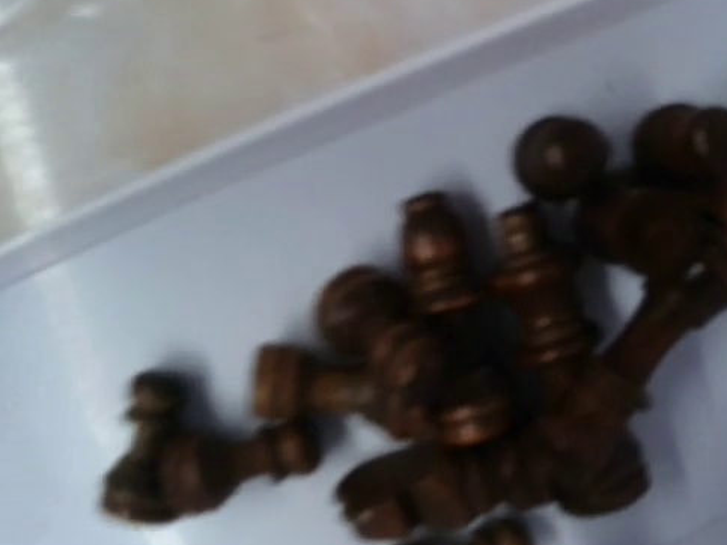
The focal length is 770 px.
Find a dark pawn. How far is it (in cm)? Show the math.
Pixel: (562, 154)
Edges: (514, 158), (608, 158)
Span in pixels = 608 − 514 = 94 px
Physical span ≈ 1.6 cm
Depth = focal length × physical span ÷ span in pixels = 770 × 1.6 ÷ 94 = 13.1 cm
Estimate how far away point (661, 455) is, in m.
0.142
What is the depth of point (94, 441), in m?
0.139
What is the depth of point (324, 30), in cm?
14.0
